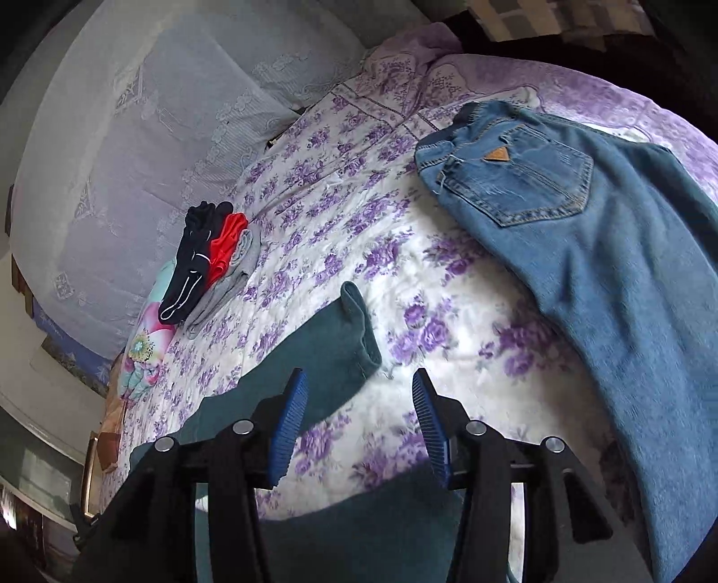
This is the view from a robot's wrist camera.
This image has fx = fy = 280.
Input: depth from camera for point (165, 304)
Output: It's 50.6 cm away.
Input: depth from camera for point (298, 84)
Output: It's 48.6 cm away.
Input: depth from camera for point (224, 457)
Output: It's 6.1 cm away.
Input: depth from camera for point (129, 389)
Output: It's 63.8 cm away.
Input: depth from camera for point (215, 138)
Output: It's 54.1 cm away.
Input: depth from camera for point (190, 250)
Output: It's 49.8 cm away.
